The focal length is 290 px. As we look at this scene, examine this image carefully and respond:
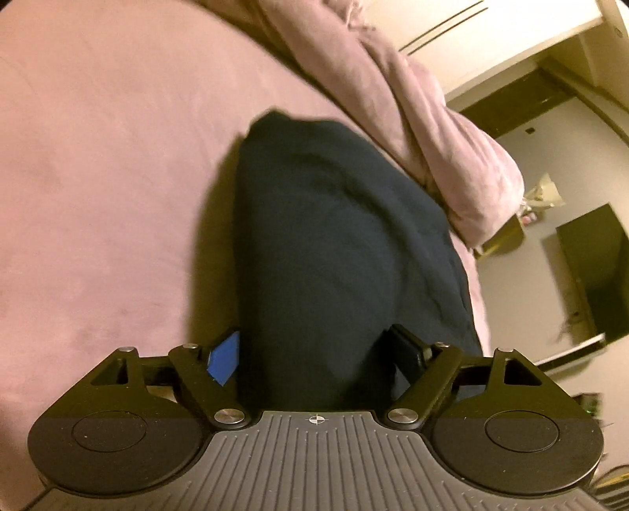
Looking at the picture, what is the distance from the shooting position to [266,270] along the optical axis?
137mm

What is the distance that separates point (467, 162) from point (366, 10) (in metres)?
1.599

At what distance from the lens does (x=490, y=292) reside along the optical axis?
193.2 cm

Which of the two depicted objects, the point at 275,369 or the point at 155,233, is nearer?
the point at 275,369

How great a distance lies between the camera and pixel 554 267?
158.1 cm

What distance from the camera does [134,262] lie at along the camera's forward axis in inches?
6.11

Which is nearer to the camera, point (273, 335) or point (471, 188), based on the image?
point (273, 335)

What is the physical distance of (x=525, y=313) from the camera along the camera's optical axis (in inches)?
64.30

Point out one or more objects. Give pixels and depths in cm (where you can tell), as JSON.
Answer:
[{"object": "dark cabinet", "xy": [594, 267]}, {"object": "pink bed sheet", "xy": [98, 197], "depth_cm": 15.1}, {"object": "rumpled mauve duvet", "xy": [413, 98], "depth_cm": 51.5}, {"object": "dark navy garment", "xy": [338, 244]}]

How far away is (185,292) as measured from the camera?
17.4cm

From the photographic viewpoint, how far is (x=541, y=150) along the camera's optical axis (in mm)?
2008

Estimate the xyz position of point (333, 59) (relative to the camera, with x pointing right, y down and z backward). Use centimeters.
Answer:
(3.6, -37.3, -44.9)

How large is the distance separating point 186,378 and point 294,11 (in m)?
0.563

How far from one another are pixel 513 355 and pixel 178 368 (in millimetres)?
111

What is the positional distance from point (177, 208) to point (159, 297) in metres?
0.067

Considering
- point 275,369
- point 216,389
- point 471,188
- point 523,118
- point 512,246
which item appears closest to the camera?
point 216,389

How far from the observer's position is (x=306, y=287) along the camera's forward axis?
0.135 metres

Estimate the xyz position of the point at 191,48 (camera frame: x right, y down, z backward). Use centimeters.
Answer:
(-16.8, -29.1, -29.8)
